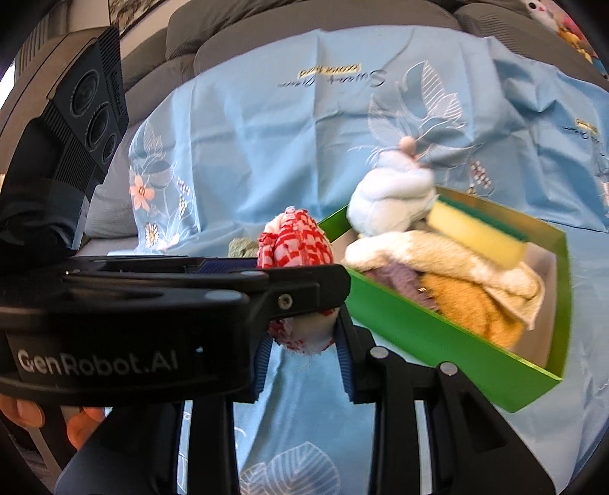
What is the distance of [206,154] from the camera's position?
0.39m

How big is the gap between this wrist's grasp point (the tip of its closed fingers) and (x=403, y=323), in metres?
0.08

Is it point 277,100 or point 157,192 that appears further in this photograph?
point 157,192

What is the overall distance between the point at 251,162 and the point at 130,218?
397mm

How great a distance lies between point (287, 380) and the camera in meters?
0.19

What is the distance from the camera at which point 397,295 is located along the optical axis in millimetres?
153

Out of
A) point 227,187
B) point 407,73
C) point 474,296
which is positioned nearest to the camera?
point 474,296

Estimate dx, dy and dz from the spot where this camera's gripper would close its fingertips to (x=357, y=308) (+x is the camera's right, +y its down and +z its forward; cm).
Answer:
(4.6, 1.9, 7.8)

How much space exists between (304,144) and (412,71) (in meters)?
0.21

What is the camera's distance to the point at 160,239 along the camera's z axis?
476 millimetres

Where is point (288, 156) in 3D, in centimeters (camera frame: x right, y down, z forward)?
(-2.8, -14.5, 34.6)

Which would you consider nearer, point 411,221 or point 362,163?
point 411,221

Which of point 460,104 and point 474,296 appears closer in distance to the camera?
point 474,296

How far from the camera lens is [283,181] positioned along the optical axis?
0.37 metres

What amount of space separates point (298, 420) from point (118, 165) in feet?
2.41

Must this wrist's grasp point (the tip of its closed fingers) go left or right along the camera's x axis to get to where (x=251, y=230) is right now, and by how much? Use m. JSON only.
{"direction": "left", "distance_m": 0.091}

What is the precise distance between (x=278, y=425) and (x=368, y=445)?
0.08 metres

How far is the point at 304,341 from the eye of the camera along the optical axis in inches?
3.57

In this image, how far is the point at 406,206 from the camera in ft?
0.71

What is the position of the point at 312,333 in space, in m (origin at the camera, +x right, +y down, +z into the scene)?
(0.003, 0.035, 0.091)

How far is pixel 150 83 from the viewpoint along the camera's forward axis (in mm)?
492

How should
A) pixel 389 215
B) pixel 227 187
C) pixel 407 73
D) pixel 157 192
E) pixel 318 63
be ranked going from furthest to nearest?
pixel 157 192 > pixel 227 187 > pixel 318 63 > pixel 407 73 > pixel 389 215

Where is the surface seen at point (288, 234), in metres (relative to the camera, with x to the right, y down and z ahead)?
(-0.008, -0.006, 0.107)

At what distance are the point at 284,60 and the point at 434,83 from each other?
0.812 feet

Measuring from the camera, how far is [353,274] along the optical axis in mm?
180

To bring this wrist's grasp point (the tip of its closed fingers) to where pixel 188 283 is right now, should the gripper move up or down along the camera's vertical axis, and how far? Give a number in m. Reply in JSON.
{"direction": "up", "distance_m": 0.028}

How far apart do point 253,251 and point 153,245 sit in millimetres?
359
